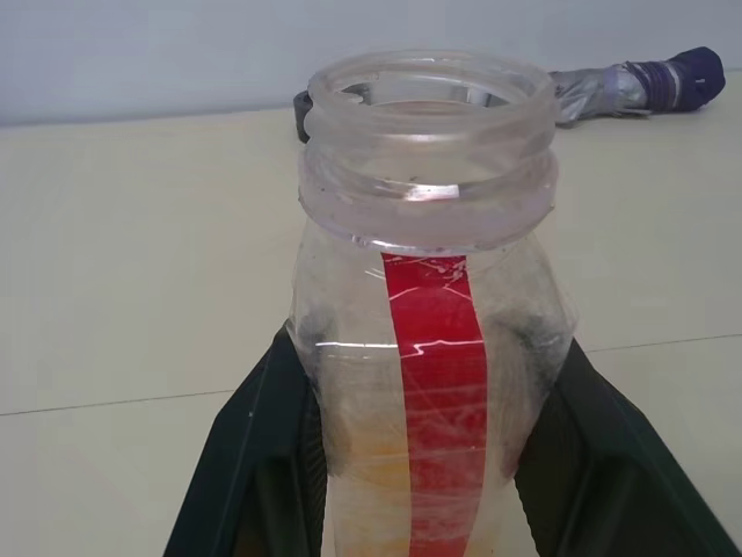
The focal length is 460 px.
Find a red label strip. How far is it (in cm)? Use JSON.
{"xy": [435, 360], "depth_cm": 6.1}
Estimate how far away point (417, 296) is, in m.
0.068
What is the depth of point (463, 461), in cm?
6.6
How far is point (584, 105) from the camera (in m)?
0.430
